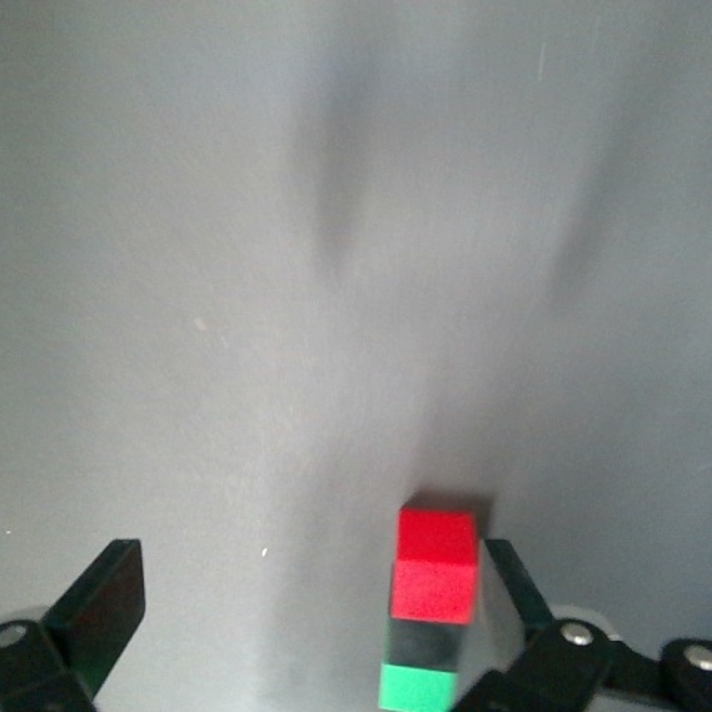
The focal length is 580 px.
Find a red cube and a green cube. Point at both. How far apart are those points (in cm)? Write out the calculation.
Red cube: pixel (438, 542), depth ≈ 25.5 cm
Green cube: pixel (408, 689), depth ≈ 28.1 cm
Gap across the image ≈ 8.2 cm
Depth gap = 28.1 − 25.5 = 2.6 cm
Straight-line distance = √(gap across the image² + depth gap²) = √(8.2² + 2.6²) = 8.6 cm
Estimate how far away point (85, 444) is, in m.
0.285
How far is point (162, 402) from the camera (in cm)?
26.9
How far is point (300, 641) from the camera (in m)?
0.320
